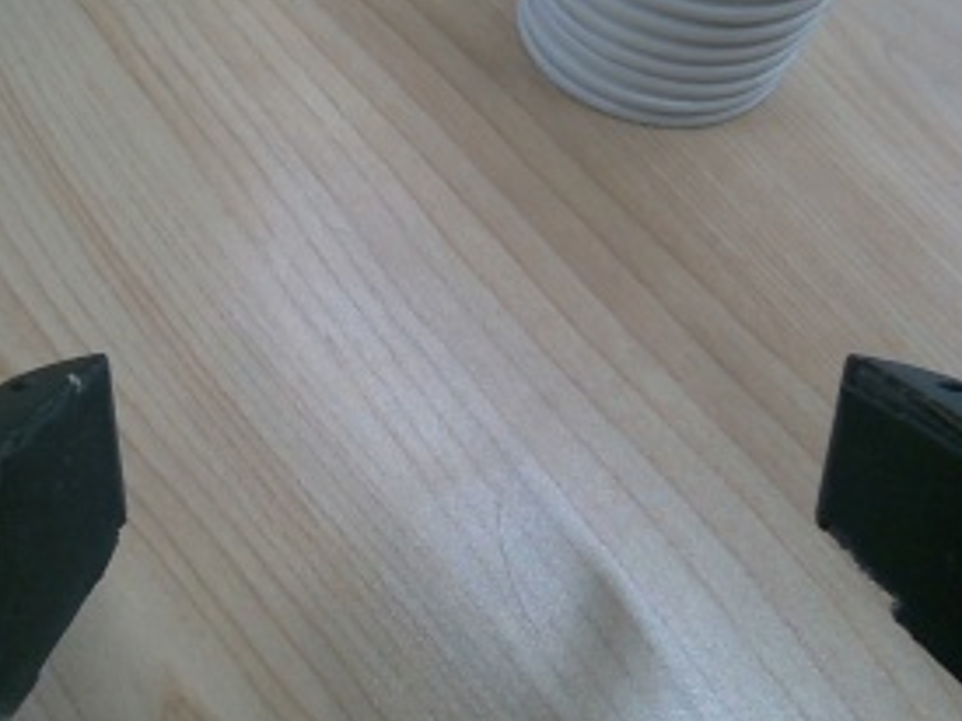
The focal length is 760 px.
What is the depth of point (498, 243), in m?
0.168
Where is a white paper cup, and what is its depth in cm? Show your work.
Position in the image: (673, 5)
Endpoints: (519, 22), (813, 22)
Span in pixels = 813 - 519 = 294 px
Real span ≈ 6.7 cm
Depth = focal length * real span / span in pixels = 760 * 6.7 / 294 = 17.3 cm
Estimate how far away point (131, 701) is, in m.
0.121
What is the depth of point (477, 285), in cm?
16.2
